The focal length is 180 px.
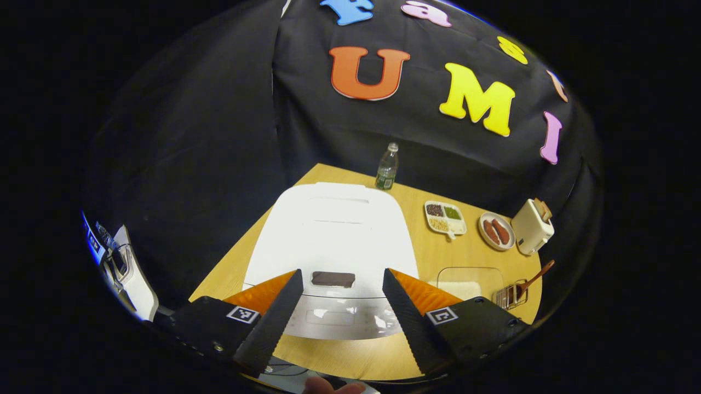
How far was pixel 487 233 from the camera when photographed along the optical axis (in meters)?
0.462

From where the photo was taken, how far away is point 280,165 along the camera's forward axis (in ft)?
2.673

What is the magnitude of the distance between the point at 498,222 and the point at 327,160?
83.4 cm

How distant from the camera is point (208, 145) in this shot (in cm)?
47.2

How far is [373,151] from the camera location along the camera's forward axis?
71.0 centimetres

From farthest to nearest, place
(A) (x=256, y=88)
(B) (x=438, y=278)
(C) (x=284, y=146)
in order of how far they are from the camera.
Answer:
1. (C) (x=284, y=146)
2. (A) (x=256, y=88)
3. (B) (x=438, y=278)

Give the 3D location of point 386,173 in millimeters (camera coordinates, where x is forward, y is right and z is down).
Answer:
(533, 118, -94)

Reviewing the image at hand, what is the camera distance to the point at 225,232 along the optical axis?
68.9 centimetres

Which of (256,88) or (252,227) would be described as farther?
(256,88)

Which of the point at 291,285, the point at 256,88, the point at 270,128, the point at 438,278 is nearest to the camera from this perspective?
the point at 291,285

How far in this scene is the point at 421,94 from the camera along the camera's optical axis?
51.7 cm

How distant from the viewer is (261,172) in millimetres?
743

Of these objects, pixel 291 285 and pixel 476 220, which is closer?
pixel 291 285

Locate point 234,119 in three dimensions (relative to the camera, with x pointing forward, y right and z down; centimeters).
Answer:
(50.7, -45.3, -35.8)

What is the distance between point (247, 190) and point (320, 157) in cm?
38.9

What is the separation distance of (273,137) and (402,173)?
619 mm

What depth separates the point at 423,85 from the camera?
48.8 centimetres

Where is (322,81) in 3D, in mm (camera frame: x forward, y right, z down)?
(562, -112, -558)

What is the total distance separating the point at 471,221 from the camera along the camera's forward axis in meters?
0.541

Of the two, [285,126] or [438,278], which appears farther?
[285,126]

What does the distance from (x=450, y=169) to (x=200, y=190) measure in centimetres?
106.2

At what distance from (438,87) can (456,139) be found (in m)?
0.259

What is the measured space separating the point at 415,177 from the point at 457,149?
0.240m
